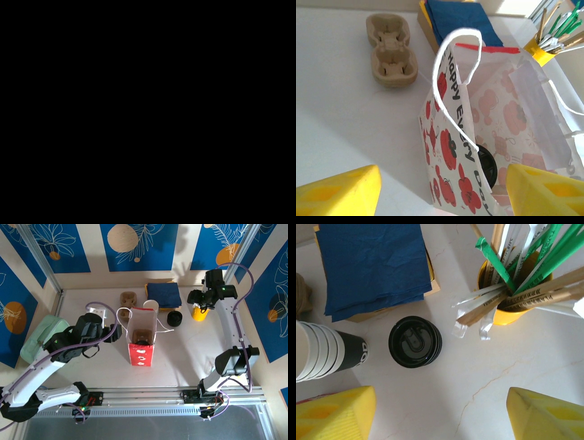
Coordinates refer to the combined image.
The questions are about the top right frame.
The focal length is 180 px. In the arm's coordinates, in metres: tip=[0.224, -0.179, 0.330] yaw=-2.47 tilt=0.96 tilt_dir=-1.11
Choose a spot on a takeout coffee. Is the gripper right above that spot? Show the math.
Takeout coffee: pixel (487, 164)
Going straight down, the gripper lands at: (398, 193)
Offset right in the picture ~ 0.137 m
Offset up in the picture ~ 0.042 m
Picture right, in the arm's axes = (cos(yaw), sin(yaw)) = (cos(-2.47), sin(-2.47)) = (-0.783, -0.622)
Picture up, in the arm's axes = (-sin(yaw), cos(yaw)) = (0.622, -0.783)
Move = offset right * picture right + offset up * picture up = 0.137 * (-0.783, -0.622) + 0.042 * (0.622, -0.783) = (-0.081, -0.118) m
Goal = tip + move = (0.224, -0.179) + (-0.081, -0.118) = (0.143, -0.297) m
Length of the move = sqrt((-0.081)**2 + (-0.118)**2) = 0.143 m
Lined up (within 0.02 m)? 0.143 >= 0.02, so no
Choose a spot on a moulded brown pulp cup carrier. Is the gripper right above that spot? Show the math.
Moulded brown pulp cup carrier: pixel (391, 50)
Going straight down, the gripper lands at: (398, 193)
Offset right in the picture ~ -0.055 m
Offset up in the picture ~ 0.313 m
Picture right, in the arm's axes = (cos(yaw), sin(yaw)) = (cos(-2.47), sin(-2.47)) = (-0.783, -0.622)
Picture up, in the arm's axes = (-sin(yaw), cos(yaw)) = (0.622, -0.783)
Move = offset right * picture right + offset up * picture up = -0.055 * (-0.783, -0.622) + 0.313 * (0.622, -0.783) = (0.238, -0.211) m
Goal = tip + move = (0.224, -0.179) + (0.238, -0.211) = (0.462, -0.390) m
Length of the move = sqrt(0.238**2 + (-0.211)**2) = 0.318 m
Lined up (within 0.02 m)? 0.318 >= 0.02, so no
